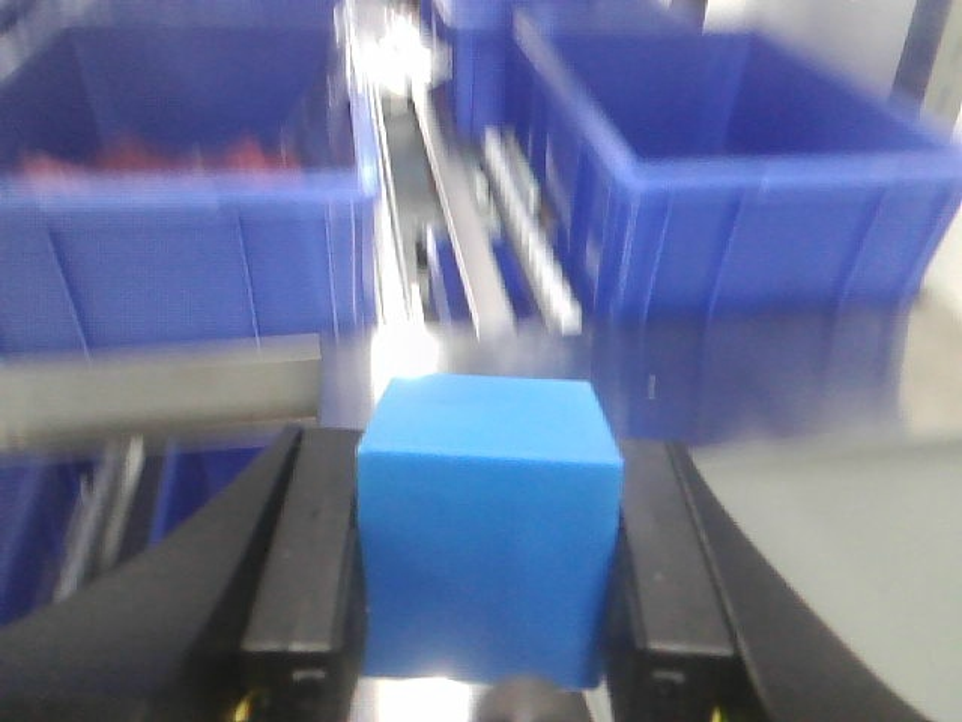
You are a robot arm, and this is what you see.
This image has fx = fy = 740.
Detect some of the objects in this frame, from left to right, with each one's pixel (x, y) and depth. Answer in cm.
- blue plastic bin: [38, 497], 100.4 cm
- metal rail: [60, 400], 62.9 cm
- blue plastic bin: [92, 260], 56.7 cm
- metal rail: [397, 303], 73.9 cm
- blue plastic bin: [477, 35], 97.7 cm
- metal rail: [492, 312], 68.9 cm
- metal rail: [516, 191], 95.0 cm
- blue plastic bin: [717, 173], 60.2 cm

